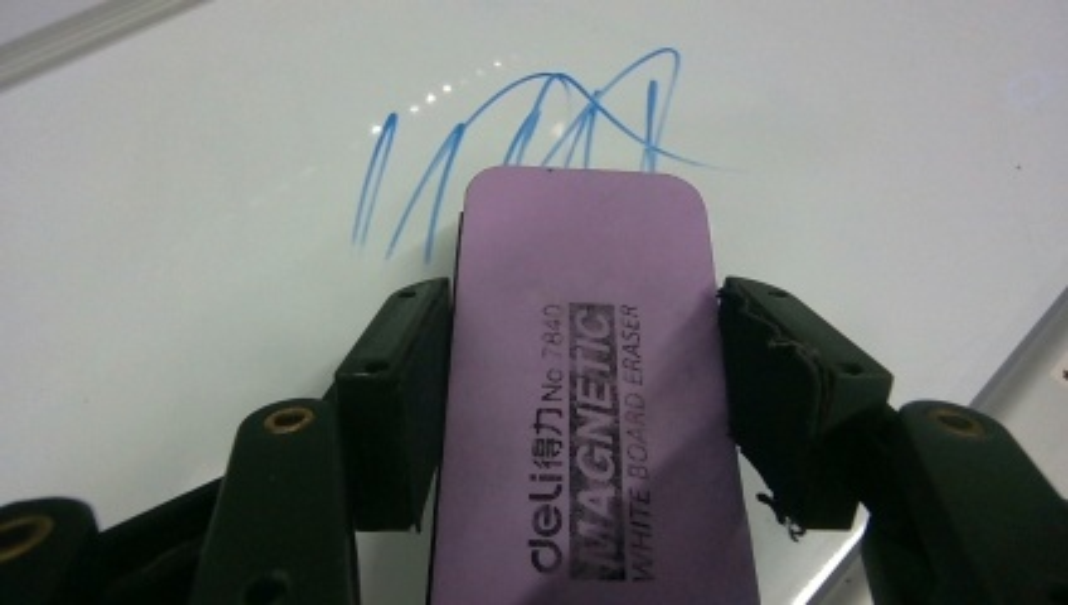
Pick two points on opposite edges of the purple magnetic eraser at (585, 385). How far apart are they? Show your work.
Actual size ~ 4.2 cm
Endpoints: (452, 385), (724, 385)
Size in the image = 724 - 452 = 272 px
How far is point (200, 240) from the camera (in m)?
0.14
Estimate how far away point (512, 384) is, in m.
0.08
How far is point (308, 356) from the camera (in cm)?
12.7
